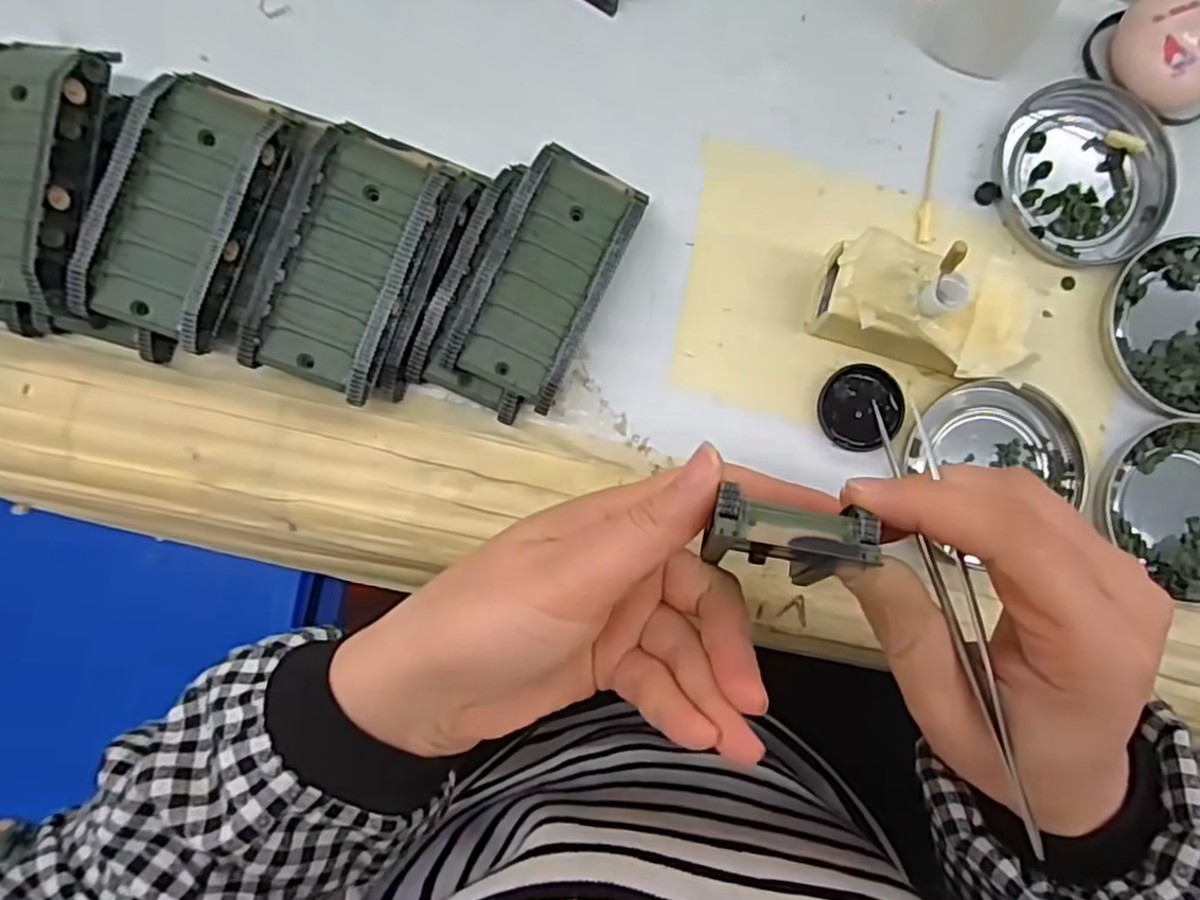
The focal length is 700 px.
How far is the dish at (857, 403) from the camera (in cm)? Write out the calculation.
Opposite edges: (816, 405), (905, 405)
True size ≈ 3.8 cm
Size in pixels = 905 - 816 = 89 px
Depth = focal length · true size / size in pixels = 700 · 3.8 / 89 = 29.9 cm
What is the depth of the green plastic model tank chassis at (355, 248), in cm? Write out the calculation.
Opposite edges: (383, 141), (294, 374)
True size ≈ 9.2 cm
Size in pixels = √((383 - 294)² + (374 - 141)²) = 249 px
Depth = focal length · true size / size in pixels = 700 · 9.2 / 249 = 25.9 cm
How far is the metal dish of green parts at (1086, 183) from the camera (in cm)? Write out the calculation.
Opposite edges: (1084, 78), (1084, 267)
True size ≈ 8.3 cm
Size in pixels = 267 - 78 = 189 px
Depth = focal length · true size / size in pixels = 700 · 8.3 / 189 = 30.7 cm
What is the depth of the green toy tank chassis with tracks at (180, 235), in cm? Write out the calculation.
Opposite edges: (254, 97), (146, 358)
True size ≈ 10.3 cm
Size in pixels = √((254 - 146)² + (358 - 97)²) = 282 px
Depth = focal length · true size / size in pixels = 700 · 10.3 / 282 = 25.6 cm
